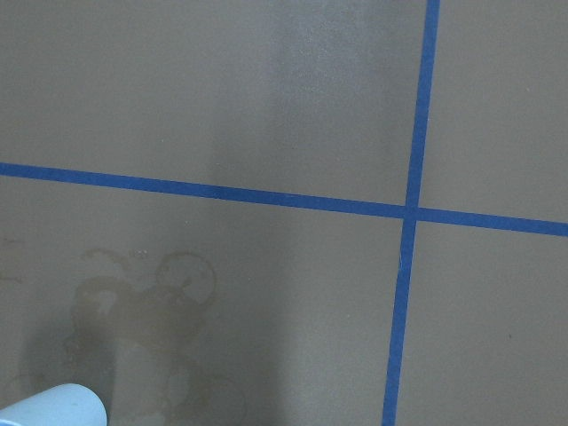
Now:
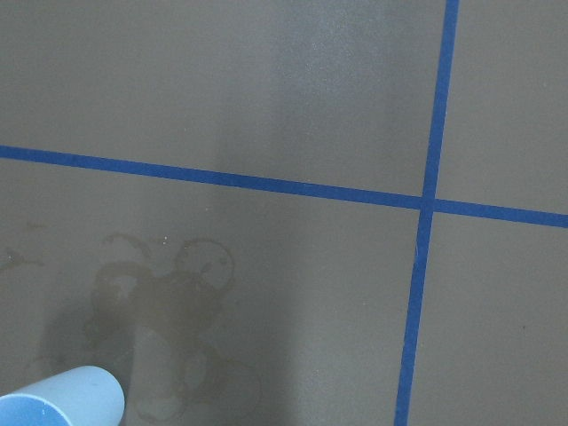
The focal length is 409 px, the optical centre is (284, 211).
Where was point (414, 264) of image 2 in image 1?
[399, 274]
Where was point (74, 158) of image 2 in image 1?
[51, 172]
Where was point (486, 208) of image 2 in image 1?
[471, 216]
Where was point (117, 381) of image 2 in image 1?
[99, 398]
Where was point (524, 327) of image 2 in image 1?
[511, 335]
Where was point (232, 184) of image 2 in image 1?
[212, 195]
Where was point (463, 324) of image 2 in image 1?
[449, 334]
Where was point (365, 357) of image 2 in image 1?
[350, 369]
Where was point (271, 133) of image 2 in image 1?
[251, 143]
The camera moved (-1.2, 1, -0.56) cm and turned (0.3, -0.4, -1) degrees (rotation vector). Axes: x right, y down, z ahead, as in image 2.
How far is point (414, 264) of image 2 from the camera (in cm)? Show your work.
In image 1: (399, 274)
Lens distortion: small
With the camera's turn undone = (399, 274) rotated by (-0.3, 0.4, 1) degrees = (401, 278)
Parallax in y = 278 − 264 = 14 px
Pixels from centre = 278 − 211 = 67 px
Depth = (focal length × move down − pixels from centre × move ahead) / parallax = (409 × 1 − 67 × (-0.56)) / 14 = (409 − (-37.52)) / 14 = 446.52 / 14 = 31.9 cm
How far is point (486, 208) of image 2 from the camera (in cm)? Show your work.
In image 1: (471, 216)
Lens distortion: small
With the camera's turn undone = (471, 216) rotated by (-0.3, 0.4, 1) degrees = (474, 221)
Parallax in y = 221 − 208 = 13 px
Pixels from centre = 221 − 211 = 10 px
Depth = (focal length × move down − pixels from centre × move ahead) / parallax = (409 × 1 − 10 × (-0.56)) / 13 = (409 − (-5.6)) / 13 = 414.6 / 13 = 31.9 cm
